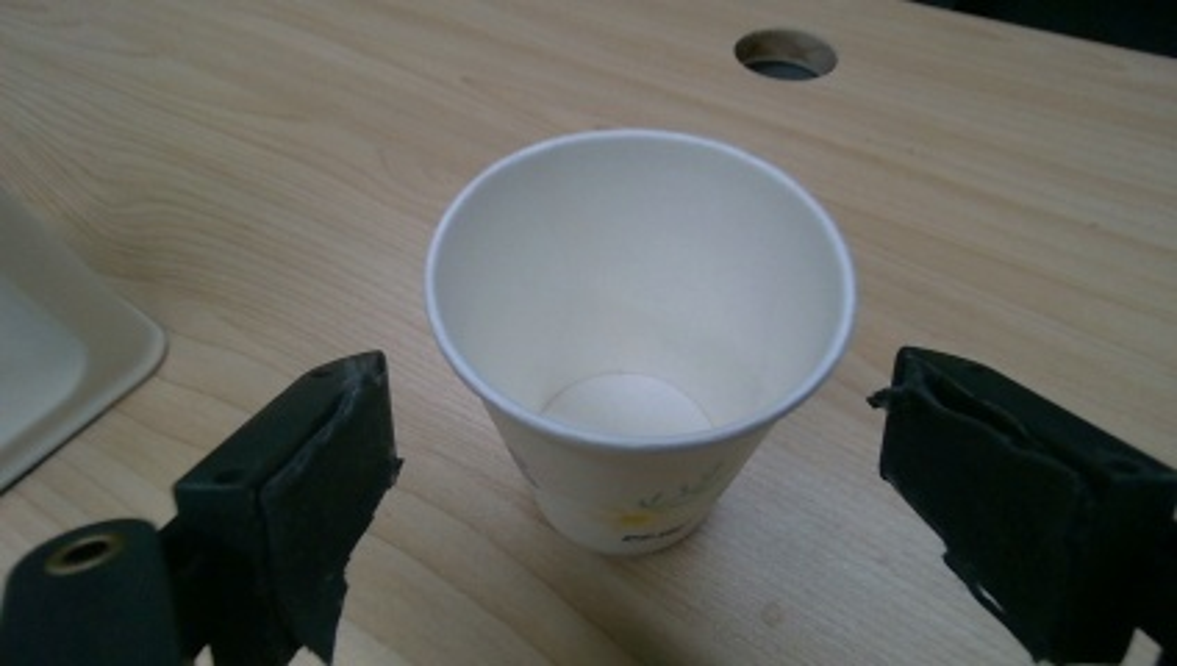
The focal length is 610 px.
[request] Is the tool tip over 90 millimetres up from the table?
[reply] No.
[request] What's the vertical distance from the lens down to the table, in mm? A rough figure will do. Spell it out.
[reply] One hundred fifty-eight millimetres.
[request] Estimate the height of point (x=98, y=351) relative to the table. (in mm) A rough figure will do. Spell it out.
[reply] Seventeen millimetres.
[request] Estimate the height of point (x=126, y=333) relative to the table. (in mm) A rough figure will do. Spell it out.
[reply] Fifteen millimetres.
